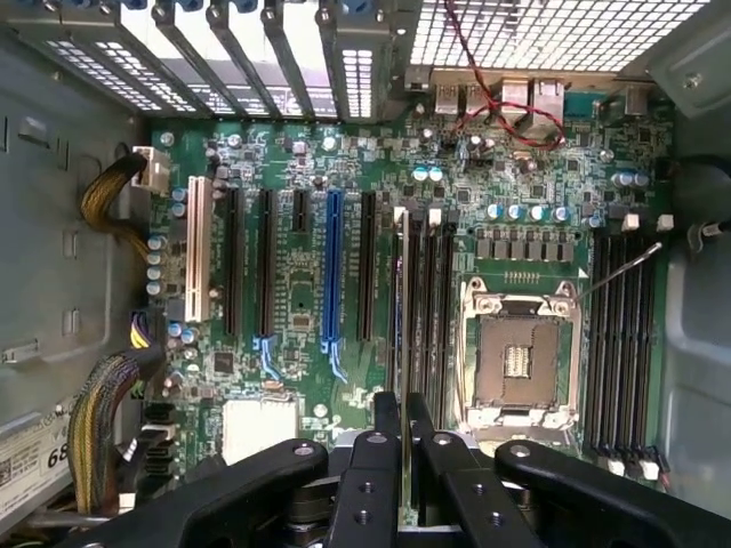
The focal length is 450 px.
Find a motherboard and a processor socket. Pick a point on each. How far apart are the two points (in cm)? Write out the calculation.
Motherboard: pixel (296, 285), depth ≈ 27.9 cm
Processor socket: pixel (516, 361), depth ≈ 27.8 cm
Offset in the image plane ≈ 14.4 cm
Depth offset = 27.9 - 27.8 = 0.1 cm
Straight-line distance = √(offset in the image plane² + depth offset²) = √(14.4² + 0.1²) = 14.4 cm
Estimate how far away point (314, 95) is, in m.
0.24
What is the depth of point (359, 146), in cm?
27.6
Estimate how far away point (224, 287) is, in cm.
27.3
